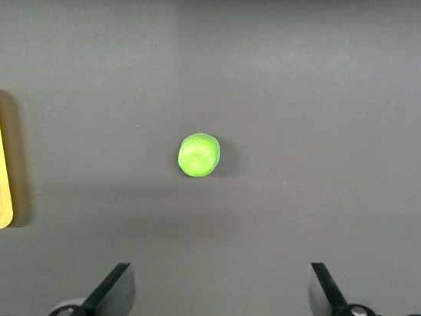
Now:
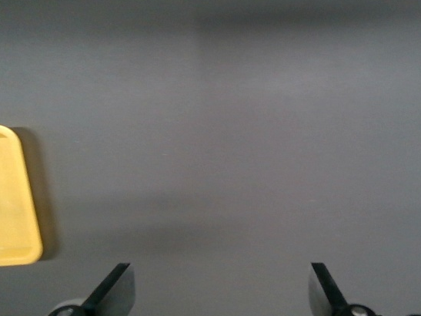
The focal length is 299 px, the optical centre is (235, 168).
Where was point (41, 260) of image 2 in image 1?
[10, 226]
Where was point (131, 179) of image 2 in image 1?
[104, 151]
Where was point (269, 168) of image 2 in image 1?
[244, 146]
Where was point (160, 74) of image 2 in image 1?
[136, 43]
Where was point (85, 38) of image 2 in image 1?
[59, 2]
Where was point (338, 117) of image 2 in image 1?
[316, 97]
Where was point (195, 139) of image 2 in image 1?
[170, 112]
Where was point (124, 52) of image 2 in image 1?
[100, 18]
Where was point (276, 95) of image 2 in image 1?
[254, 72]
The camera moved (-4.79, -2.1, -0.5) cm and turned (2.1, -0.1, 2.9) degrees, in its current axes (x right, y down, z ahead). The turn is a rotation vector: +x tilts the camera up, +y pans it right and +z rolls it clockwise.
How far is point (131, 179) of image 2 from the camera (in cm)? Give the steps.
In image 1: (104, 151)
Lens distortion: small
With the camera's turn undone = (104, 151) rotated by (-2.1, 0.1, -2.9) degrees = (104, 169)
Parallax in x = 104 − 131 = -27 px
Pixels from centre = 104 − 235 = -131 px
Depth = (focal length × move right − pixels from centre × move ahead) ÷ parallax = (299 × (-4.79) − (-131) × (-0.5)) ÷ (-27) = (-1432.21 − 65.5) ÷ (-27) = -1497.71 ÷ (-27) = 55.5 cm
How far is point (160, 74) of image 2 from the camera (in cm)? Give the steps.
In image 1: (136, 43)
Lens distortion: small
With the camera's turn undone = (136, 43) rotated by (-2.1, 0.1, -2.9) degrees = (132, 61)
Parallax in x = 132 − 160 = -28 px
Pixels from centre = 132 − 235 = -103 px
Depth = (focal length × move right − pixels from centre × move ahead) ÷ parallax = (299 × (-4.79) − (-103) × (-0.5)) ÷ (-28) = (-1432.21 − 51.5) ÷ (-28) = -1483.71 ÷ (-28) = 53.0 cm
